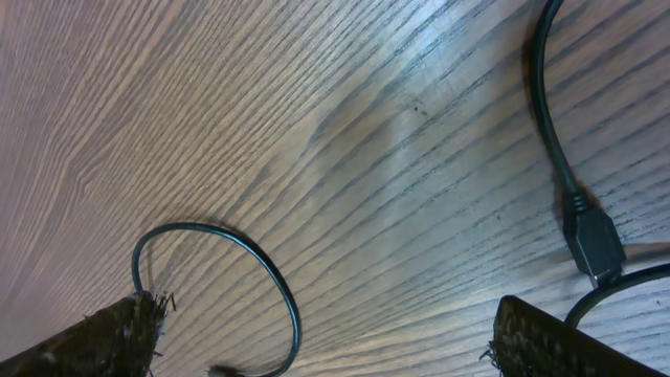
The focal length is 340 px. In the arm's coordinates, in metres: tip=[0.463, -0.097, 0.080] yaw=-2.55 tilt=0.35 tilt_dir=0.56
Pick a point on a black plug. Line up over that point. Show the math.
Black plug: pixel (589, 230)
Going straight down, the gripper lands at: (392, 192)
Offset right in the image ≈ 0.080 m
Offset up in the image ≈ 0.001 m
Image right, in the arm's axes = (cos(yaw), sin(yaw)) = (cos(-2.55), sin(-2.55)) = (-0.830, -0.558)
Image up, in the arm's axes = (-sin(yaw), cos(yaw)) = (0.558, -0.830)
Move = offset right × image right + offset up × image up = 0.080 × (-0.830, -0.558) + 0.001 × (0.558, -0.830) = (-0.066, -0.045) m
Goal = tip + move = (0.463, -0.097) + (-0.066, -0.045) = (0.397, -0.142) m
Length of the move = √((-0.066)² + (-0.045)²) = 0.080 m
Lined up to begin with (within 0.02 m)? 0.080 ≥ 0.02, so no
